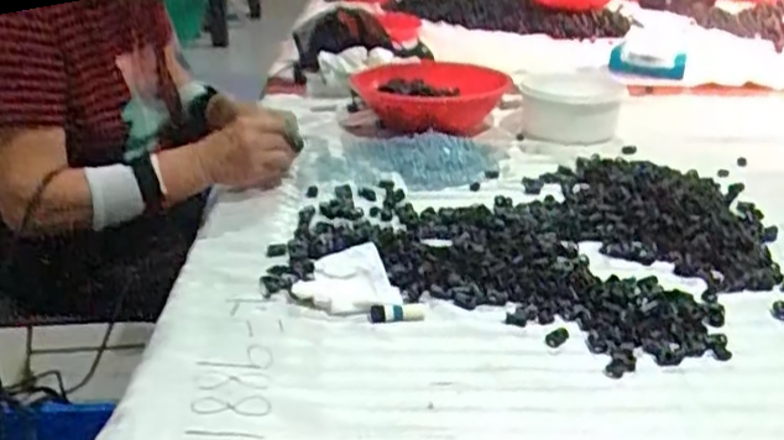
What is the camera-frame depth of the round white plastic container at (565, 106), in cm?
121.1
